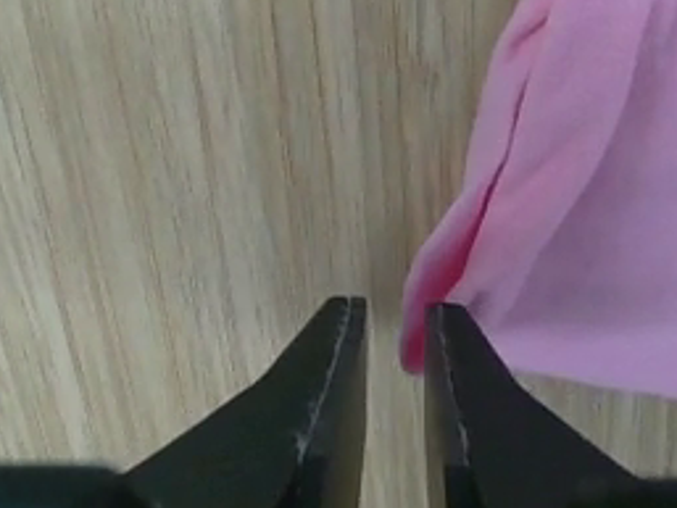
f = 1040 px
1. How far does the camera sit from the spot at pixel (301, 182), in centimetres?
16 cm.
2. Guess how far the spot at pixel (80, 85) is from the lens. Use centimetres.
15 cm.
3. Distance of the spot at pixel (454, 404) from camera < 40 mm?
No.
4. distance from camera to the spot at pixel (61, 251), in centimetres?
16 cm.
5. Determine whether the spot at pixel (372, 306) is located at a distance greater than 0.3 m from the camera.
No.
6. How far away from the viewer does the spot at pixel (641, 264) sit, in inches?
6 in.
